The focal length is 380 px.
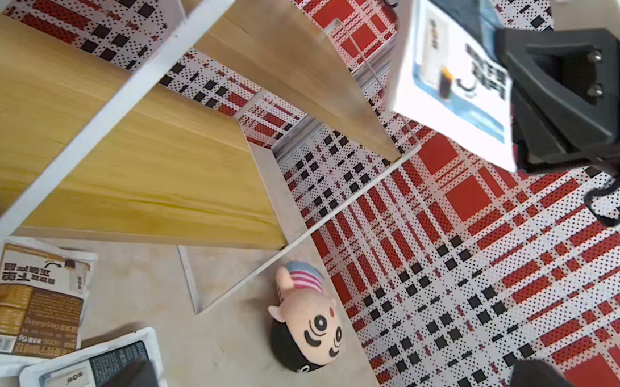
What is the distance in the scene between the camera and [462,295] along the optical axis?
2.551 ft

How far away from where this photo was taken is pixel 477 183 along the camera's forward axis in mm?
780

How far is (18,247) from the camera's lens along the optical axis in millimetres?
385

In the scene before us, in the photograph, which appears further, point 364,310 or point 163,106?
point 364,310

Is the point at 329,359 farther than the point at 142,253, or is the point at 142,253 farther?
the point at 329,359

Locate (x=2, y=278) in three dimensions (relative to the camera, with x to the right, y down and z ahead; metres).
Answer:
(-0.269, 0.069, 0.361)

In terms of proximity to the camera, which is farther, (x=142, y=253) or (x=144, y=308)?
(x=142, y=253)

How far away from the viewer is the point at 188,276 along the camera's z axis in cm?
55.6

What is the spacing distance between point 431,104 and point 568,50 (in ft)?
0.388

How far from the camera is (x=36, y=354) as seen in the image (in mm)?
358

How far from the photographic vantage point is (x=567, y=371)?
0.675 m

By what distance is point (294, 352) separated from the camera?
0.571 m

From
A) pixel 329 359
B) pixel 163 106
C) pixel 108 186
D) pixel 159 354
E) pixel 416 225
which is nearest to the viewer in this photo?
pixel 108 186

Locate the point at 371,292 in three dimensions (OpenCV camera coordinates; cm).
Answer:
(14.4, 20.7, 88.0)

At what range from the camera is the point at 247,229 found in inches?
17.03

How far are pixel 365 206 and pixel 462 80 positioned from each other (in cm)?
74.7

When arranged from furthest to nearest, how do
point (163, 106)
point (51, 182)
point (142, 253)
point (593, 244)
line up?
point (593, 244), point (142, 253), point (163, 106), point (51, 182)

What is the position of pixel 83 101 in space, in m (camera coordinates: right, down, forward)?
(-0.199, -0.078, 0.347)

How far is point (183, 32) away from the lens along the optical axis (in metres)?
0.179

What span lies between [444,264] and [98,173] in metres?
0.680

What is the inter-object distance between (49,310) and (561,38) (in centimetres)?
45.4

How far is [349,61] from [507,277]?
1.817 ft

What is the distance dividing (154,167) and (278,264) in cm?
40.6
